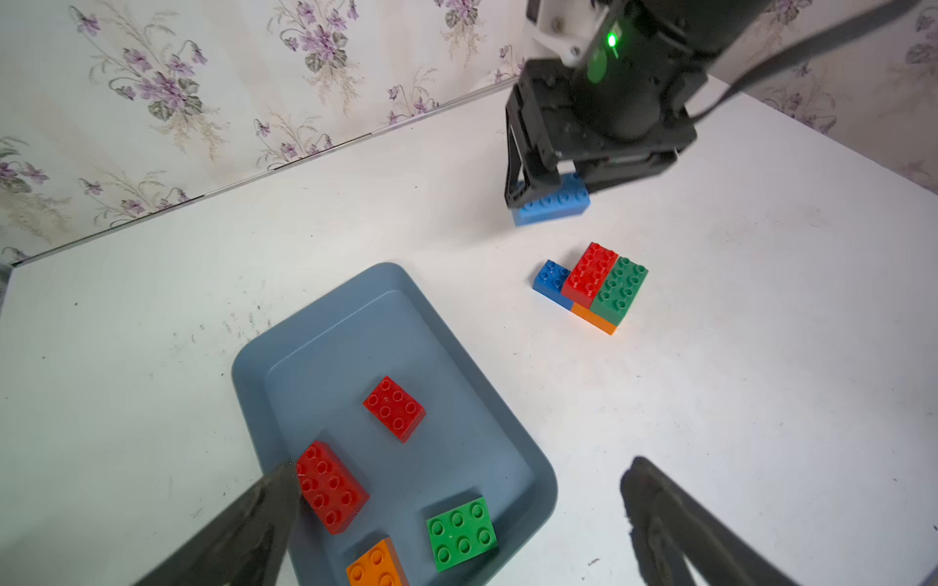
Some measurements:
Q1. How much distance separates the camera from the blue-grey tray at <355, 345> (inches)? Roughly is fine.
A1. 14 in

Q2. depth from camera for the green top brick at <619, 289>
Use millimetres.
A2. 329 mm

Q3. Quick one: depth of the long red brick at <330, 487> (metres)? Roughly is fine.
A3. 0.27 m

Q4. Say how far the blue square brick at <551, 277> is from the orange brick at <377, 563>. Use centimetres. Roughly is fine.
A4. 29 cm

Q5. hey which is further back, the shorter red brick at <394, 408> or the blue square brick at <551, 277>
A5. The blue square brick

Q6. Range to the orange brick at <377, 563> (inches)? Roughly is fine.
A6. 10 in

